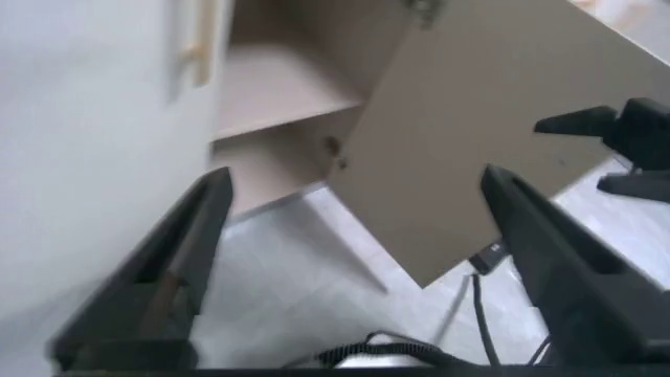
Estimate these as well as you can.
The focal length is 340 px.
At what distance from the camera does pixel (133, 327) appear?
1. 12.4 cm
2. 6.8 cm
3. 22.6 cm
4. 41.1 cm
2
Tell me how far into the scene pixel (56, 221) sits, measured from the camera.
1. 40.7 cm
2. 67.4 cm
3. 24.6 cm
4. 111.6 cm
1
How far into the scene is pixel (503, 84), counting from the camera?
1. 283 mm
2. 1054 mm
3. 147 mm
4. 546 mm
4
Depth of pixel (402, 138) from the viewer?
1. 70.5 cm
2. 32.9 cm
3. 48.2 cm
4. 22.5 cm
1
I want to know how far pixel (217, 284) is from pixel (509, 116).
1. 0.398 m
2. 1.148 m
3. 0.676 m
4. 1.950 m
3
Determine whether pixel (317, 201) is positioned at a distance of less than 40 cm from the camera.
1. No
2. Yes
1
